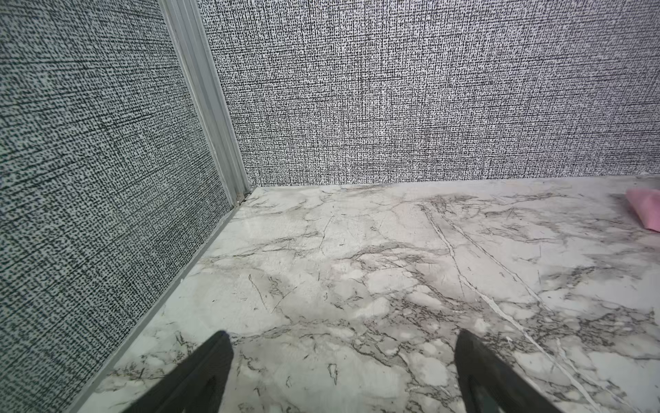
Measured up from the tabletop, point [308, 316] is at 0.0 cm.
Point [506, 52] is 19.5 cm above the tabletop.
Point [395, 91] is 15.1 cm above the tabletop.
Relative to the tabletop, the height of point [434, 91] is 14.6 cm.
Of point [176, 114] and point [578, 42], point [176, 114] is lower.
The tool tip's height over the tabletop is 12.1 cm.
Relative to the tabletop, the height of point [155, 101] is 17.8 cm.
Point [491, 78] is 16.0 cm above the tabletop.
